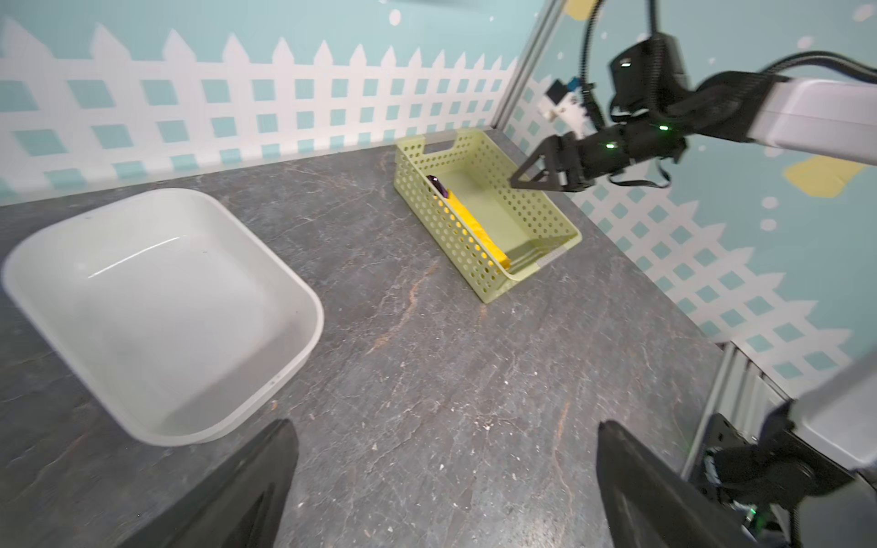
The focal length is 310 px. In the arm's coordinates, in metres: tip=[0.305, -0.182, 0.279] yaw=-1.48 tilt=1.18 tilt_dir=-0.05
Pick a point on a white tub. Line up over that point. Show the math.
White tub: at (156, 304)
Going straight down, the gripper lands at: (352, 506)
Error right in the picture ~ -0.234 m
Error up in the picture ~ 0.160 m
Picture right, in the arm's axes = (cos(yaw), sin(yaw)) = (cos(-1.48), sin(-1.48)) = (0.091, -0.996)
Picture up, in the arm's axes = (-sin(yaw), cos(yaw)) = (0.996, 0.091)
Move = error right * picture right + error up * picture up = -0.234 * (0.091, -0.996) + 0.160 * (0.996, 0.091) = (0.138, 0.248) m
Target = tip + move = (0.305, -0.182) + (0.138, 0.248) = (0.443, 0.066) m
Length of the move = sqrt(0.138**2 + 0.248**2) = 0.284 m
Lined up already (within 0.02 m)? 0.284 >= 0.02, so no
